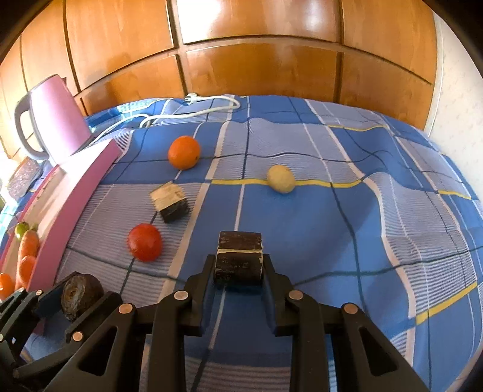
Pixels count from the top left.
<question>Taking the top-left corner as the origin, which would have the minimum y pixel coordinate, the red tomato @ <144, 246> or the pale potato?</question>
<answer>the pale potato</answer>
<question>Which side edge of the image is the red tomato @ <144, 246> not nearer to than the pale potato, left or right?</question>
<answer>right</answer>
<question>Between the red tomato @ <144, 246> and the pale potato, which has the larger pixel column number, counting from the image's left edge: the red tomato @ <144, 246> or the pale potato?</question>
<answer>the pale potato</answer>
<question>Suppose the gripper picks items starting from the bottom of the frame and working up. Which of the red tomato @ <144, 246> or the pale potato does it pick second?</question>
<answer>the pale potato</answer>
